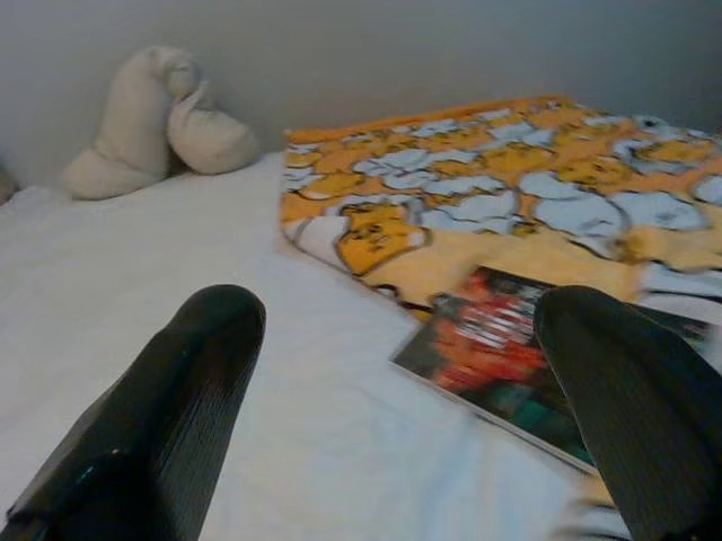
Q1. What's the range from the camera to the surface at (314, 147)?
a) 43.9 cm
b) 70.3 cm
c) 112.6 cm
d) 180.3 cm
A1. c)

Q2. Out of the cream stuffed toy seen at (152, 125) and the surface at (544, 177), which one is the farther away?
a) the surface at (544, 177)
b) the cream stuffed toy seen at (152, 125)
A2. b)

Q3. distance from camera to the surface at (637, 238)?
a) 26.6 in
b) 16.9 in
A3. b)

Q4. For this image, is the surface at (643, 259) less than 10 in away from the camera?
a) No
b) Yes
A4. a)

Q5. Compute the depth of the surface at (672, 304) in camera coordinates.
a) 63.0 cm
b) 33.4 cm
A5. b)

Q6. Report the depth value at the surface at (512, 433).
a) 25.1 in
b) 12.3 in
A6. b)

